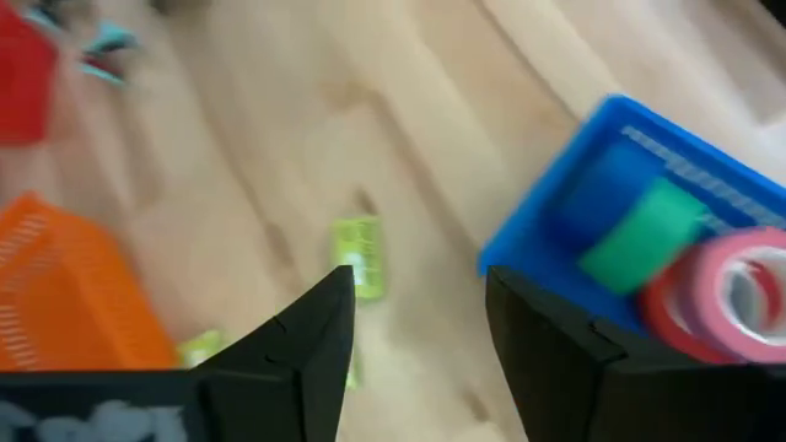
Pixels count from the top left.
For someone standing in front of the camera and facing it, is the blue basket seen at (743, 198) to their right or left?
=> Left.
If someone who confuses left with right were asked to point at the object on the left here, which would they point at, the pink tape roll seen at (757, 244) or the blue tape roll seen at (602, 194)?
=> The pink tape roll.
